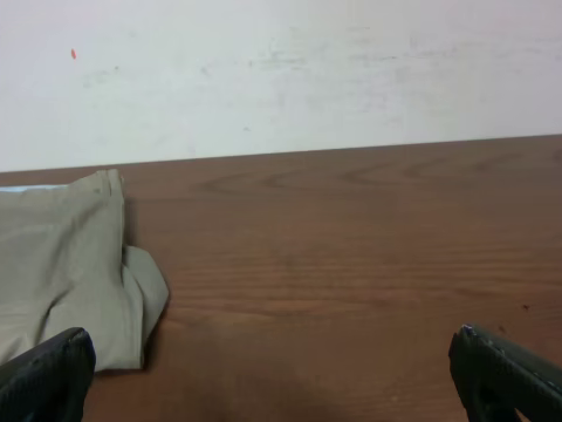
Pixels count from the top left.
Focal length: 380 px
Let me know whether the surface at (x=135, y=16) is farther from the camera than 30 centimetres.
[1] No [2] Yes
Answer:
[2]
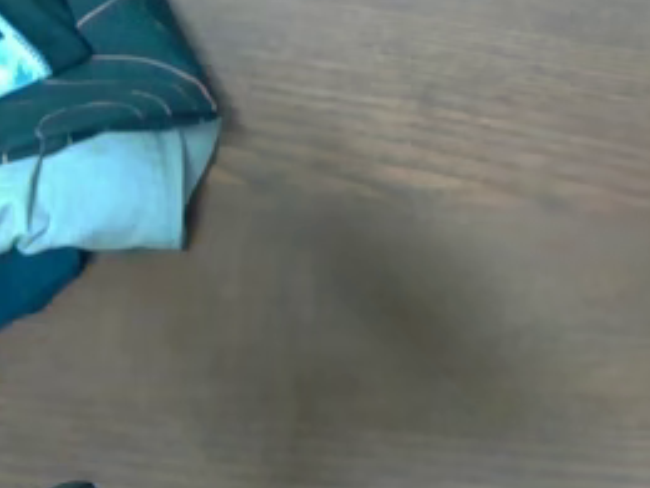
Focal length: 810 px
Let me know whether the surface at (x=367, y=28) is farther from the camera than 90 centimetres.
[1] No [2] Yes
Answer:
[1]
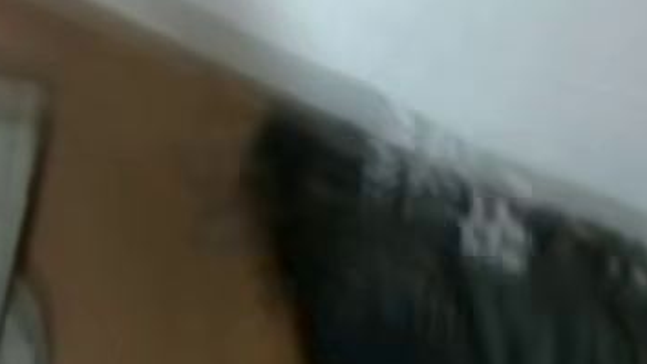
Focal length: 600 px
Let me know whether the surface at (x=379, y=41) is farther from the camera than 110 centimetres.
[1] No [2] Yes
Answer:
[1]
